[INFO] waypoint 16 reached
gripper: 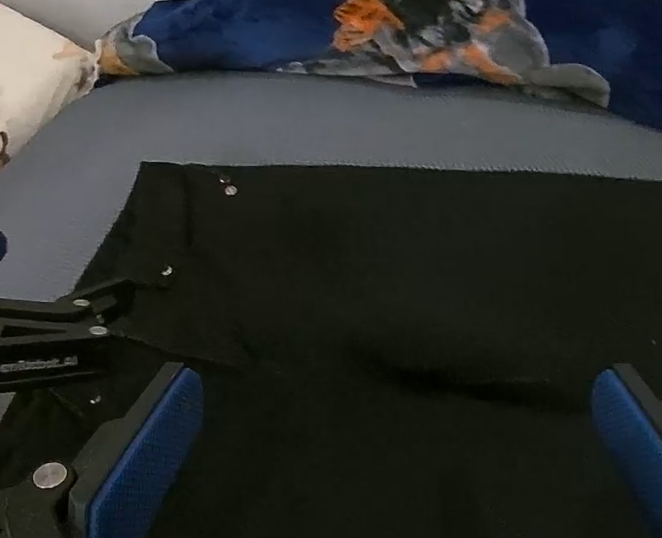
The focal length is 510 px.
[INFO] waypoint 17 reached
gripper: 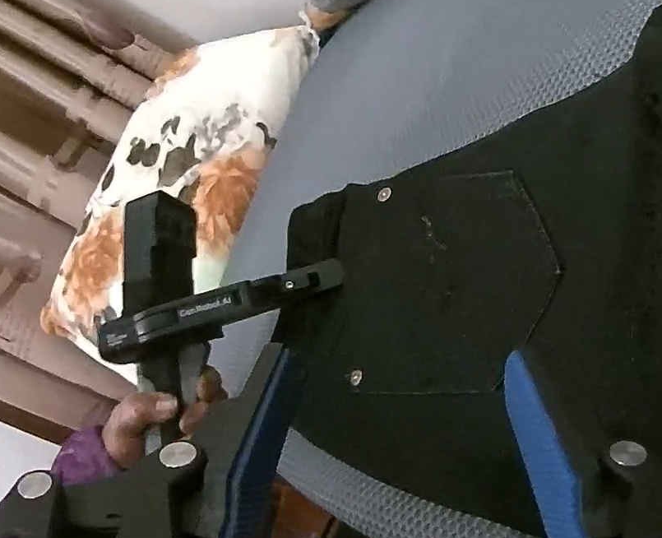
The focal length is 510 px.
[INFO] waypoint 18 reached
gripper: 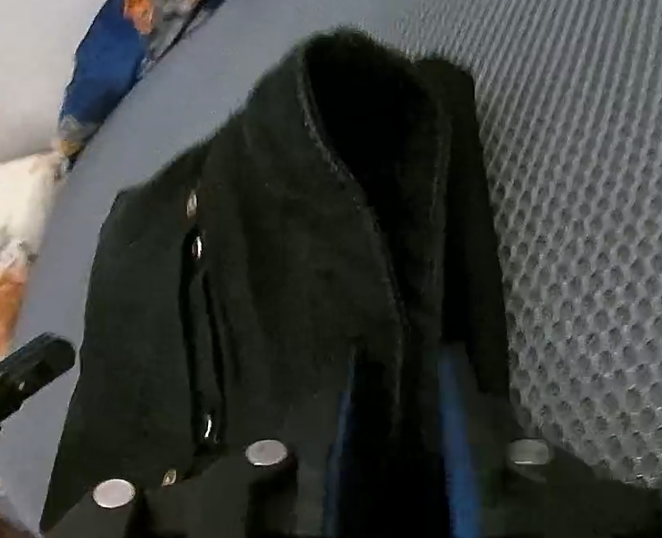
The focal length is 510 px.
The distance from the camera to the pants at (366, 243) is 13.5 centimetres.
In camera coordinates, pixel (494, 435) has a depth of 8.2 centimetres.
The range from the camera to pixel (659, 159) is 10.9 centimetres.
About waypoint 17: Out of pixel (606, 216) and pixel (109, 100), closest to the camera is pixel (606, 216).
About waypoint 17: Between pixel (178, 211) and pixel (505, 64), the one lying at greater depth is pixel (178, 211).
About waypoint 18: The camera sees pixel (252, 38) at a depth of 36.9 centimetres.
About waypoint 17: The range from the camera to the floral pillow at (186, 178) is 74.3 centimetres.
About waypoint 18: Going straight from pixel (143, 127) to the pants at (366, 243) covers 45.8 centimetres.
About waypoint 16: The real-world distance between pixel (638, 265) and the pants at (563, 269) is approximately 5.8 centimetres.
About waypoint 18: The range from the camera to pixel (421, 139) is 14.8 centimetres.
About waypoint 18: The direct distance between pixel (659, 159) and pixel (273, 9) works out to 34.2 centimetres.
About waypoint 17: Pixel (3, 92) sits 87.4 centimetres from the camera.
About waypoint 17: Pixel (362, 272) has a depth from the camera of 31.0 centimetres.
